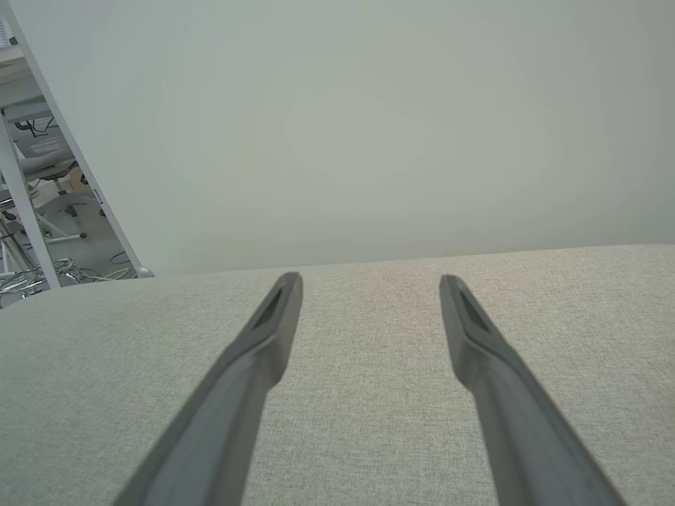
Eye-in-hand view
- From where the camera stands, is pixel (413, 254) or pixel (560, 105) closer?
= pixel (560, 105)
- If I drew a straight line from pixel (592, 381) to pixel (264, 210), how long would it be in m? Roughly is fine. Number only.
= 0.62
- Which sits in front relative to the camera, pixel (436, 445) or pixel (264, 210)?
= pixel (436, 445)
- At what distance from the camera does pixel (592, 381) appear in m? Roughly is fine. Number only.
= 0.23
